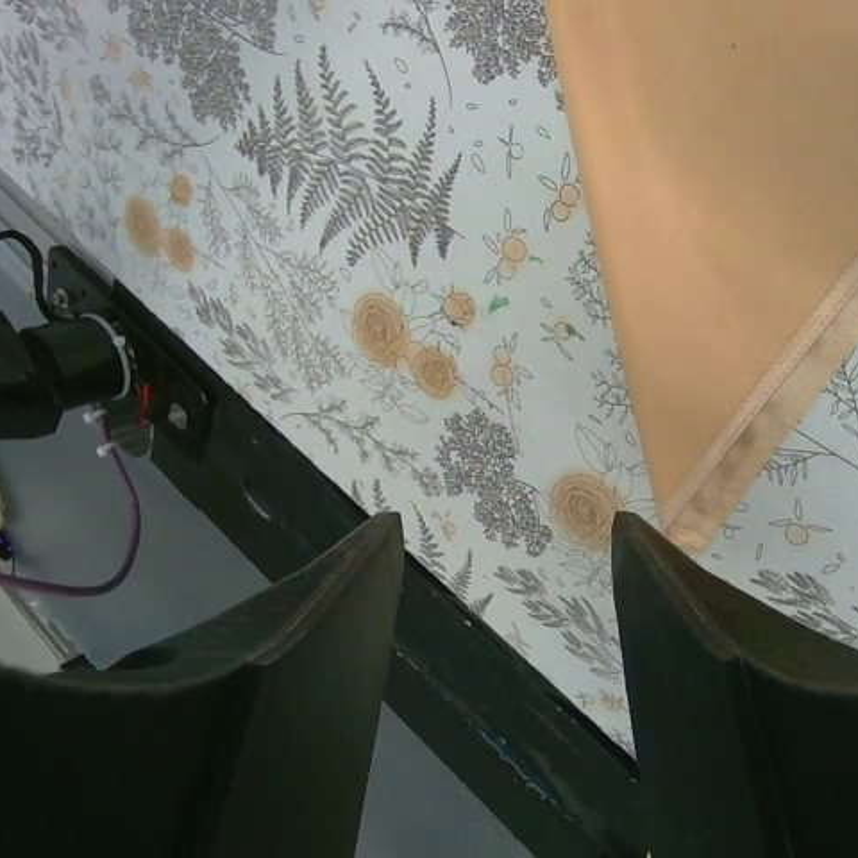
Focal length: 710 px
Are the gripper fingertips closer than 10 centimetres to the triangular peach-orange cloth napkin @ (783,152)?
No
